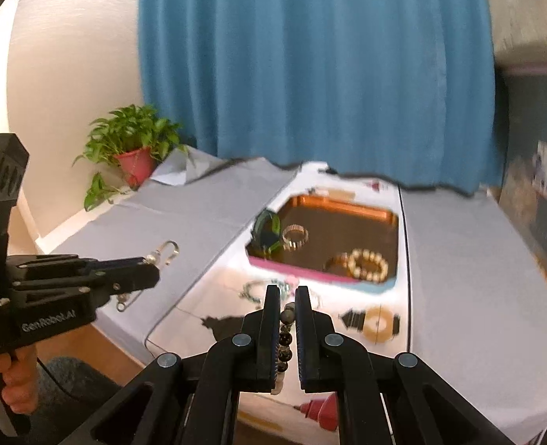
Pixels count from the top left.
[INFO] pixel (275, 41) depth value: 0.577 metres
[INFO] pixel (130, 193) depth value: 0.750 metres
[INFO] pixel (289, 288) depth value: 0.338 metres
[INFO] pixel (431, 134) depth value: 0.500 metres
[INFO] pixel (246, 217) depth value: 0.534 metres
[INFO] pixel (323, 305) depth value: 0.307 metres
